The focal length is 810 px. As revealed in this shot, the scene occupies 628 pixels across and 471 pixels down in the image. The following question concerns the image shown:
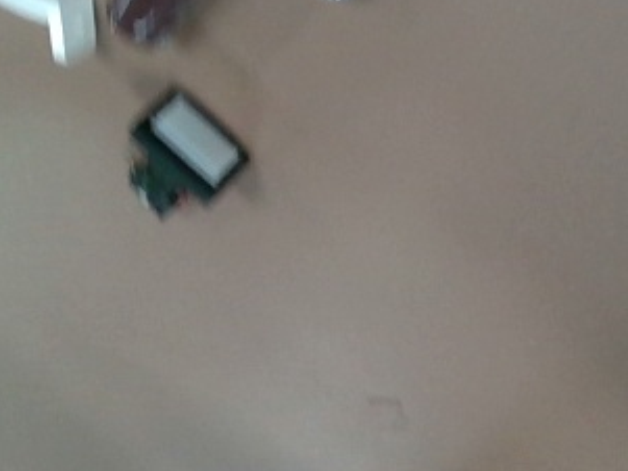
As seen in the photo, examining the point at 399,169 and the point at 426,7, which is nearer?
the point at 426,7

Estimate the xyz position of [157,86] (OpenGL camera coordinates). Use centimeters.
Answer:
(-7.4, 7.1, -39.1)

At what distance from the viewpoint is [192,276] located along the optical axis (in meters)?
0.455

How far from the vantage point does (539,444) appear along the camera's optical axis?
1.402 ft

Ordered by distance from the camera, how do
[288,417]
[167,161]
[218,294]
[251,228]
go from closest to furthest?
1. [167,161]
2. [251,228]
3. [218,294]
4. [288,417]

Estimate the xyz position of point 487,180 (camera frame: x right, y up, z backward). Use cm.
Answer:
(7.6, 2.4, -35.0)

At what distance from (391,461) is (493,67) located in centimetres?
25.9

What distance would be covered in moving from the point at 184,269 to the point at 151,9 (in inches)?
6.35

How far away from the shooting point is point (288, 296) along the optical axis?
1.429 feet

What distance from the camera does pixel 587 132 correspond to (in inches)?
12.63

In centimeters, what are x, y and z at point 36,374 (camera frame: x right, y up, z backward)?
(-18.9, -9.5, -56.8)

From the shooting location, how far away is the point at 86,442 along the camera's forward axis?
1.949 feet

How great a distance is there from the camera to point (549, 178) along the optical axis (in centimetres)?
33.8

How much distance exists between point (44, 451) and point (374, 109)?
41.6 centimetres

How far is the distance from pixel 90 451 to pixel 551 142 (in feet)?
1.381

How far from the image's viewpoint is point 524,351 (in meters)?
0.396

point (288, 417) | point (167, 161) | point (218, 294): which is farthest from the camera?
point (288, 417)

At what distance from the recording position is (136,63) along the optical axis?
38.8 centimetres

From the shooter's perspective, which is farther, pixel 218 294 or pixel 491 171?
pixel 218 294

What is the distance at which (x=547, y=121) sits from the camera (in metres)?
0.324

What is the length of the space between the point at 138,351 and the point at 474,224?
0.806 ft

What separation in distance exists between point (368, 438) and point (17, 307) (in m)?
0.240

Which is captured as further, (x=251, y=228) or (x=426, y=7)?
(x=251, y=228)
